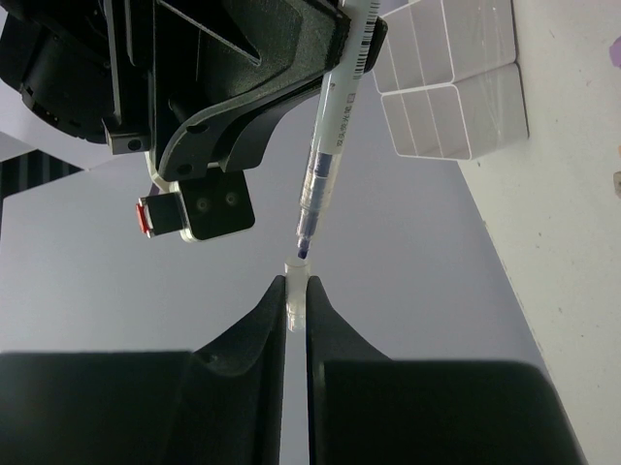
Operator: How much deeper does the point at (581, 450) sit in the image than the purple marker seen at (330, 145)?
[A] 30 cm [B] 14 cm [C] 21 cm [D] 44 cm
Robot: D
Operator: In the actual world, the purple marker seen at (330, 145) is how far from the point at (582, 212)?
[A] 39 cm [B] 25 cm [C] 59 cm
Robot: A
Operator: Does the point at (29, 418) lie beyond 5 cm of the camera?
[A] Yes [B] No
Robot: B
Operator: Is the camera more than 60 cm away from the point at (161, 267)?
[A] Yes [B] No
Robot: A
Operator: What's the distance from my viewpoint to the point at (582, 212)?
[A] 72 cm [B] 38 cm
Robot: B
